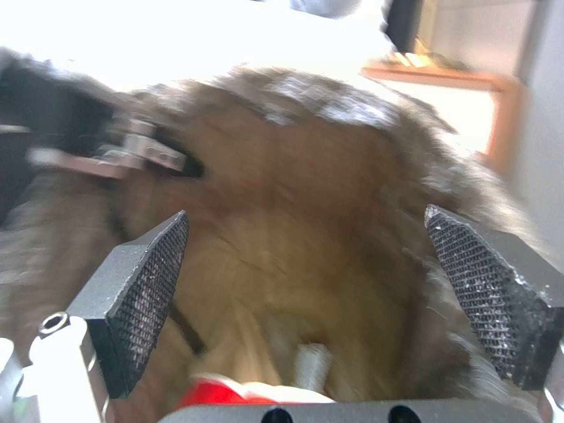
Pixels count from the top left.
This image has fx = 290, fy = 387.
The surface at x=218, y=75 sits 25 centimeters from the camera.
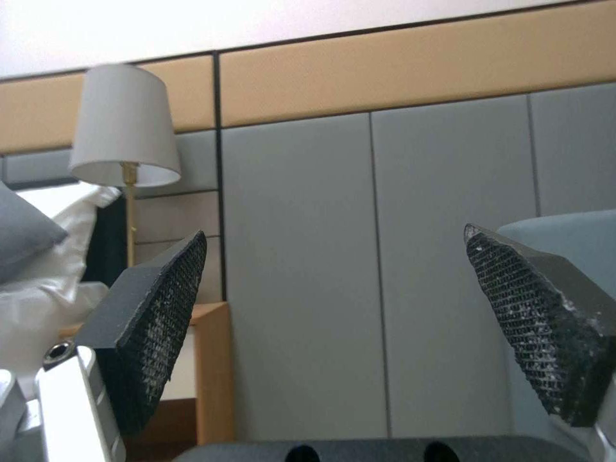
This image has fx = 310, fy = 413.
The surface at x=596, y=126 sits 112 centimeters from the camera.
